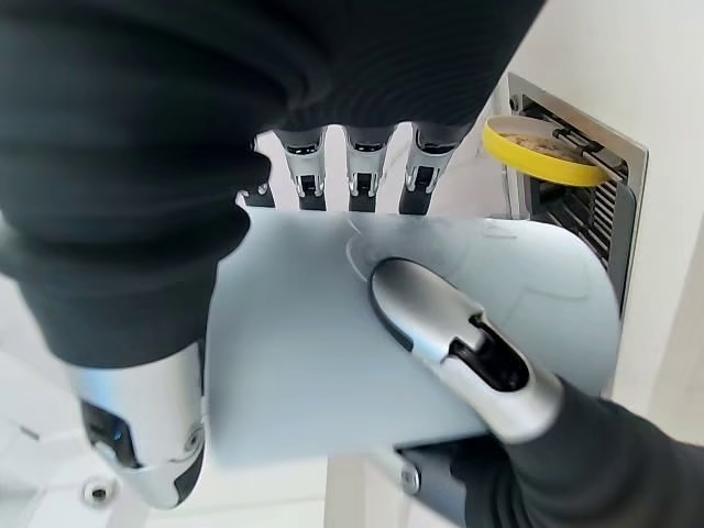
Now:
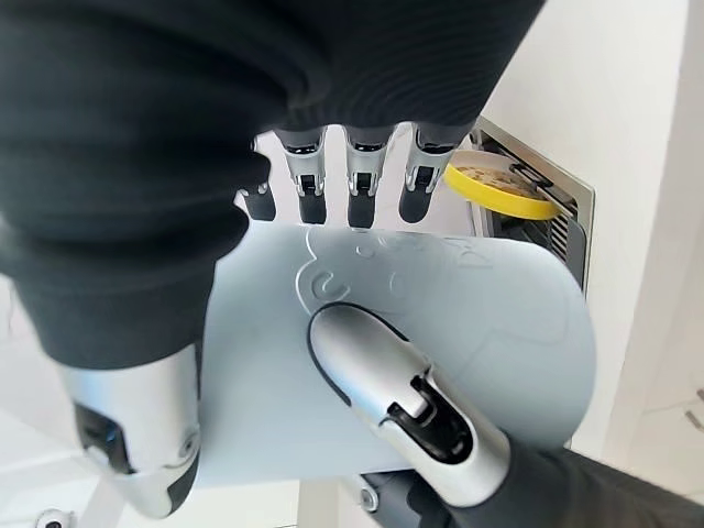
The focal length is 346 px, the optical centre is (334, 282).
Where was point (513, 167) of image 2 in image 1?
[557, 133]
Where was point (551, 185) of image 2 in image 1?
[600, 149]
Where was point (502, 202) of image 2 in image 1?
[546, 169]
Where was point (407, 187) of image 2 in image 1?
on the gripper
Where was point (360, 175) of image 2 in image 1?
on the gripper
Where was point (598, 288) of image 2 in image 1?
[646, 255]
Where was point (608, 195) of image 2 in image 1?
[663, 155]
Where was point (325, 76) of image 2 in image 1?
on the gripper
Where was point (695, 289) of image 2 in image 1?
out of view
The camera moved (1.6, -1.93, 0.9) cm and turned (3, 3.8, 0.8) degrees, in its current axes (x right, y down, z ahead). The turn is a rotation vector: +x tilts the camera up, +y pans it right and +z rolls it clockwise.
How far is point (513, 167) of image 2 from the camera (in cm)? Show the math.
Same point in image 1: (557, 133)
Lens distortion: small
Without the rotation = (557, 133) rotated by (-3, -3.8, -0.8) degrees = (520, 156)
Parallax in y = 156 − 167 = -11 px
Pixels from centre = 156 − 282 = -126 px
Depth = (focal length × move down − pixels from centre × move ahead) / parallax = (346 × (-1.93) − (-126) × 0.9) / (-11) = (-667.78 − (-113.4)) / (-11) = -554.38 / (-11) = 50.4 cm
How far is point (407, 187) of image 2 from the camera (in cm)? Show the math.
Same point in image 1: it moves with the camera, so can't triangulate
Estimated depth ≈ 15.6 cm
